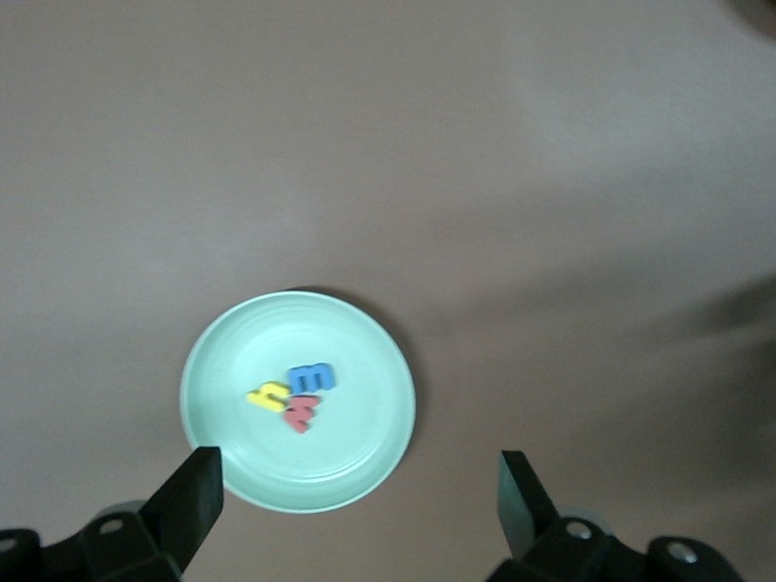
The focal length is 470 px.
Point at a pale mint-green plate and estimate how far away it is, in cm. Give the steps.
Location: (281, 467)
Edges: (225, 311), (372, 489)
Size in the image = √((372 - 225)² + (489 - 311)²) = 231 px
Physical size ≈ 20.1 cm
Distance from the camera = focal length · physical size / size in the image = 470 · 20.1 / 231 = 40.9 cm
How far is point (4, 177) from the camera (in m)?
0.40
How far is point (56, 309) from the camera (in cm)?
41.9
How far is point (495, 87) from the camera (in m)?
0.39
